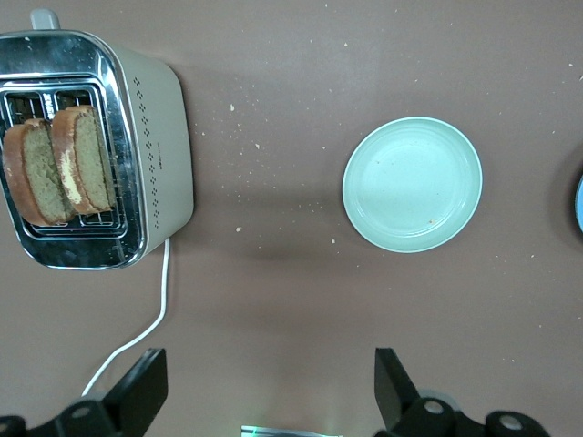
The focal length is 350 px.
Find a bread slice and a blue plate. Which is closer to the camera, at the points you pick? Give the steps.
Bread slice: pixel (31, 173), depth ≈ 32.7 cm
Blue plate: pixel (412, 184), depth ≈ 52.3 cm
Compare the depths: 32.7 < 52.3
Closer to the camera: bread slice
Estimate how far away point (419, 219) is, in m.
0.537
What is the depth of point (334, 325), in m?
0.603
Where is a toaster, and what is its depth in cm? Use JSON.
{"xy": [56, 68], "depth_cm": 33.7}
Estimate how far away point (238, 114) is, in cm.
51.5
